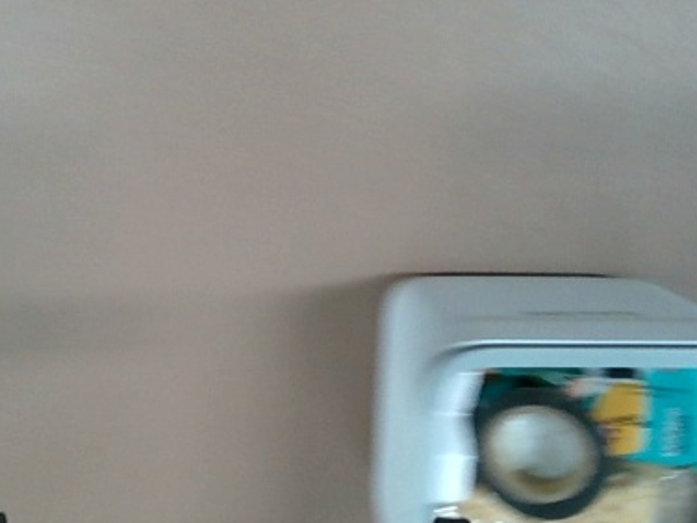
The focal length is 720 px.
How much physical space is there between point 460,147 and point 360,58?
0.066 m

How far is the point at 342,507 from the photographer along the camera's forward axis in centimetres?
41.1

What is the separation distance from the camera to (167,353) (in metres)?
0.378

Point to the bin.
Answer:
(408, 453)

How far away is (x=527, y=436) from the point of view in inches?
11.19

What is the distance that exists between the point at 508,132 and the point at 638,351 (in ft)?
0.458

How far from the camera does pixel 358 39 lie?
0.349 metres

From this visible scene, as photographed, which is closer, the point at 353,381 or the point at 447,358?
the point at 447,358

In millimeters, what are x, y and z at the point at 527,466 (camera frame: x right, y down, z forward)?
(69, 80, 286)

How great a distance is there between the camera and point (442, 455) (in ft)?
0.880

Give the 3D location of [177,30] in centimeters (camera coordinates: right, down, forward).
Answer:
(-8.2, -11.0, 33.9)

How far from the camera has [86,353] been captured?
0.373 meters

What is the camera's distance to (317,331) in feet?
1.256

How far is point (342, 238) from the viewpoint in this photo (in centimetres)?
37.2

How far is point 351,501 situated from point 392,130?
20.9 centimetres

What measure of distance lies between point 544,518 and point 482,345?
0.079 metres

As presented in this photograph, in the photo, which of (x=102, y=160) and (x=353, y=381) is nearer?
(x=102, y=160)

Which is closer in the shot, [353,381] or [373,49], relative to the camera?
[373,49]
